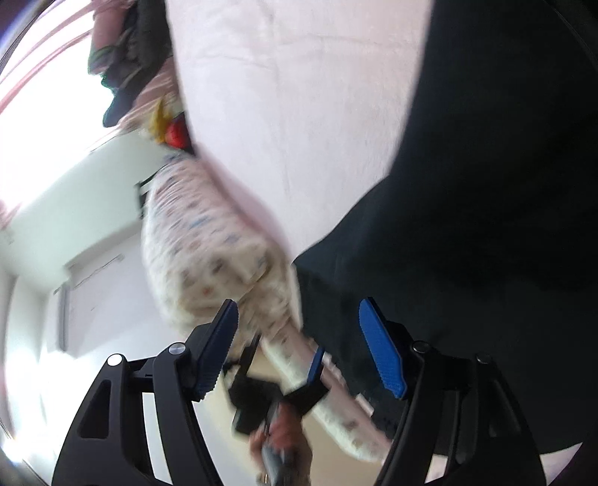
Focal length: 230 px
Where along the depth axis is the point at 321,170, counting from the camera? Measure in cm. 22.3 cm
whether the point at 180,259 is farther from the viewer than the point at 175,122 Nope
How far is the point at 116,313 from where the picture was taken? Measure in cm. 144.5 cm
